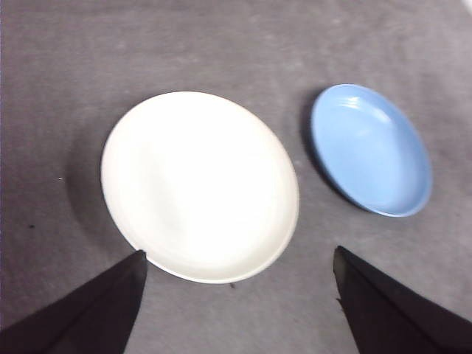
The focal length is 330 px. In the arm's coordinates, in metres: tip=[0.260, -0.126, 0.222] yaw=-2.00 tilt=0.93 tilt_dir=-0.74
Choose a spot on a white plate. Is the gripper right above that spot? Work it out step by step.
White plate: at (199, 184)
Where the gripper would land: (155, 320)
Gap right in the picture ~ 0.027 m
Gap up in the picture ~ 0.130 m
Picture right, in the arm's axes = (cos(yaw), sin(yaw)) = (cos(-2.00), sin(-2.00)) = (-0.416, -0.909)
Picture up, in the arm's axes = (-sin(yaw), cos(yaw)) = (0.909, -0.416)
Move = gap right * picture right + gap up * picture up = 0.027 * (-0.416, -0.909) + 0.130 * (0.909, -0.416) = (0.107, -0.079) m
New position = tip + move = (0.260, -0.126) + (0.107, -0.079) = (0.367, -0.205) m
Length of the move = sqrt(0.107**2 + (-0.079)**2) = 0.133 m
Lined up (within 0.02 m)? 0.133 >= 0.02, so no
